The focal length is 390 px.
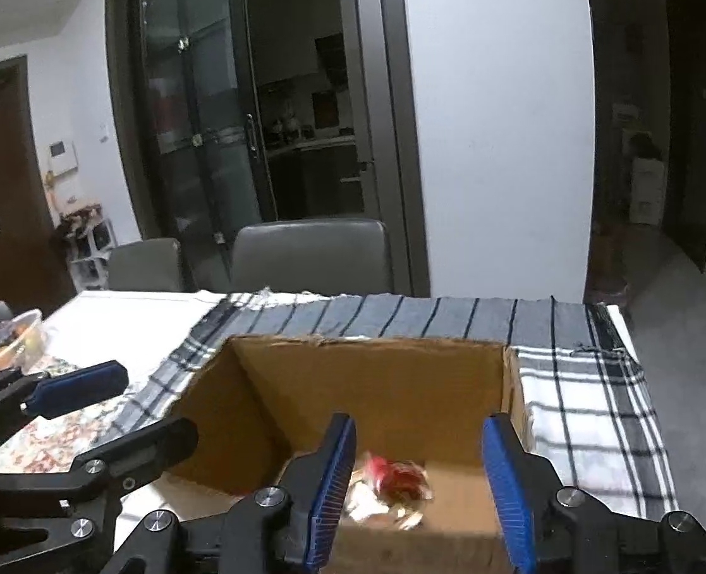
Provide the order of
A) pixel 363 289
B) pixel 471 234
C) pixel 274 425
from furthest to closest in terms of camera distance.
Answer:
pixel 471 234
pixel 363 289
pixel 274 425

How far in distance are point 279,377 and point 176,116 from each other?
1.85 metres

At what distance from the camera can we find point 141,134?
1.80 meters

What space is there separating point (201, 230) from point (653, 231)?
10.784 feet

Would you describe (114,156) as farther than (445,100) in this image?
Yes

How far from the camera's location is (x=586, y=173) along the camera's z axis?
3.546 ft

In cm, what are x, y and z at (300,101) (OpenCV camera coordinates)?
(-59.7, -190.1, 368.2)

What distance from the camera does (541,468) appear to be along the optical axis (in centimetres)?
8.2

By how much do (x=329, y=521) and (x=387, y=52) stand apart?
1438mm

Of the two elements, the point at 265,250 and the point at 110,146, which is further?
the point at 110,146

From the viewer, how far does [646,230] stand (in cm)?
250.7

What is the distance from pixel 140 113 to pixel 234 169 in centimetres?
73.9

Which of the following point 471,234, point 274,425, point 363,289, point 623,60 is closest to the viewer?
point 274,425

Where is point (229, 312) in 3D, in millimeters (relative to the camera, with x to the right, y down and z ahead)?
(-239, 45, 722)

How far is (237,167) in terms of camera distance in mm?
1698

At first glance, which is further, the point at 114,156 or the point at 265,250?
the point at 114,156

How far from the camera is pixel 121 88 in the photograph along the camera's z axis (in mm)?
1615

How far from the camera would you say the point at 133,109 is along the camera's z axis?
5.640 feet

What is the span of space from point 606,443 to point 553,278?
1117 mm

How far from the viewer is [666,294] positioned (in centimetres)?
167.7

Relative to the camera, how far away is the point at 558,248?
123.5 cm

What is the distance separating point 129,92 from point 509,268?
2084mm

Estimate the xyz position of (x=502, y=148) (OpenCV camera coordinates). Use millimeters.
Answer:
(474, -466, 1157)
